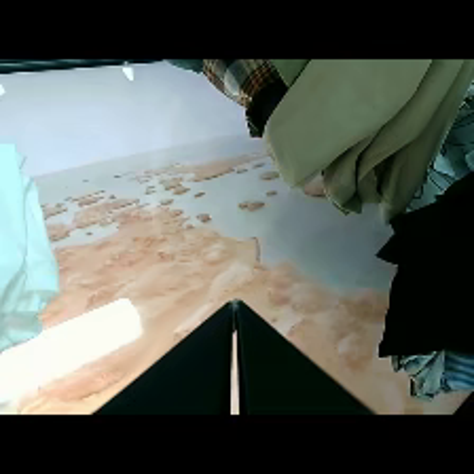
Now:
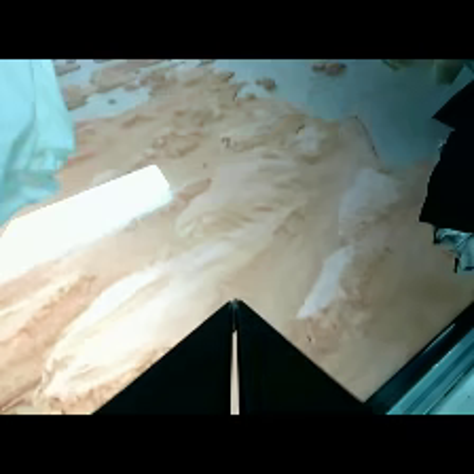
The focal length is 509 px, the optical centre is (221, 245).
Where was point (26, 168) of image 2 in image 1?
[14, 310]
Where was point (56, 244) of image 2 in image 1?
[34, 383]
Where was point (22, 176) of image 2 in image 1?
[10, 317]
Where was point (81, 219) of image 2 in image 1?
[60, 358]
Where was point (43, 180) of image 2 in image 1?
[28, 323]
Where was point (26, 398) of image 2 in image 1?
out of view
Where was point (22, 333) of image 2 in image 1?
out of view
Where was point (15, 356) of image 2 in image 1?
out of view
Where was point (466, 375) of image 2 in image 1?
out of view
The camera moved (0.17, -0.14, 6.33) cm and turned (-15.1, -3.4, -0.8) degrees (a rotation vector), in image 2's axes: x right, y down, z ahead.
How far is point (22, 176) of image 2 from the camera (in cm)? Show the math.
Match in image 1: (10, 317)
Lens distortion: small
Without the rotation = (10, 317) rotated by (15.1, 3.4, 0.8) degrees = (45, 179)
Disparity in x = 45 - 22 = 23 px
Pixels from centre = 45 - 221 = -176 px
Depth = (focal length × move right - pixels from centre × move ahead) / disparity = (509 × 0.17 - (-176) × 6.33) / 23 = (86.53 - (-1114.08)) / 23 = 1200.61 / 23 = 52.2 cm
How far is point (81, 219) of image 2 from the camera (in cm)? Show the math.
Match in image 1: (60, 358)
Lens distortion: small
Without the rotation = (60, 358) rotated by (15.1, 3.4, 0.8) degrees = (95, 219)
Disparity in x = 95 - 81 = 14 px
Pixels from centre = 95 - 221 = -126 px
Depth = (focal length × move right - pixels from centre × move ahead) / disparity = (509 × 0.17 - (-126) × 6.33) / 14 = (86.53 - (-797.58)) / 14 = 884.11 / 14 = 63.2 cm
